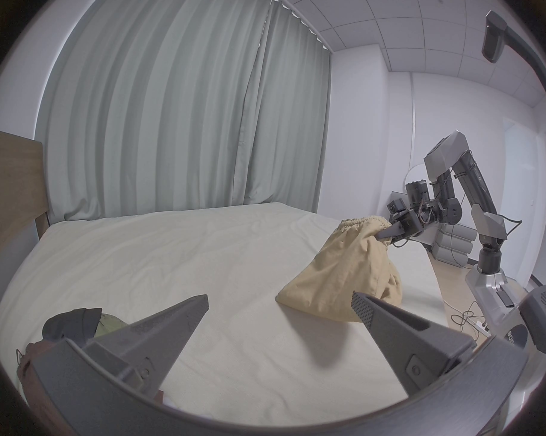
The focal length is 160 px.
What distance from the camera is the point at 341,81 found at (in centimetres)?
169.2

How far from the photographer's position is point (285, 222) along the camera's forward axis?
100.9 centimetres

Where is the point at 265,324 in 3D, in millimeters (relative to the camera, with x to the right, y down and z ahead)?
(-17, 219, 280)

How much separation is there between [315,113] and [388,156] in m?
1.33

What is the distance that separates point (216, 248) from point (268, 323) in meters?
0.37

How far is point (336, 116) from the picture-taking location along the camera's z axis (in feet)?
6.13

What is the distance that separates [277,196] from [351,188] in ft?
3.43

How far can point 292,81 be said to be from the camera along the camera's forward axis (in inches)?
52.81

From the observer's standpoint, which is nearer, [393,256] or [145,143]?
[393,256]

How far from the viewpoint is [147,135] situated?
73.7cm

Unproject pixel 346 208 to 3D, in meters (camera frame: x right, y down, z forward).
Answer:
(1.020, -0.132, 2.029)

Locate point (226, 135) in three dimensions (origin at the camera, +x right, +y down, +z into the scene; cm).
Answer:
(-37.7, -66.6, 114.5)

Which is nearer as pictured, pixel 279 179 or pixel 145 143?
pixel 145 143

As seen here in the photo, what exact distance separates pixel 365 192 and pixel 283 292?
2000mm

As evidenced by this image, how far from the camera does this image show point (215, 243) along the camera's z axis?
0.60 metres

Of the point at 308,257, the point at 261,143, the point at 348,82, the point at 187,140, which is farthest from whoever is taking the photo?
the point at 348,82

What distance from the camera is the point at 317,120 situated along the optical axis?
1.82m

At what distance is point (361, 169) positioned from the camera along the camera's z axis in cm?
183.3

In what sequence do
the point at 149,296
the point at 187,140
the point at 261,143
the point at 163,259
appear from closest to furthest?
the point at 149,296 → the point at 163,259 → the point at 187,140 → the point at 261,143

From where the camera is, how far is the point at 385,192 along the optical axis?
2082 mm

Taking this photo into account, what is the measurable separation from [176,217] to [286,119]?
1.39 m

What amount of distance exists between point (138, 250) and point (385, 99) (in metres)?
3.00

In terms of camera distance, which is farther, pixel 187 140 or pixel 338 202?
pixel 338 202
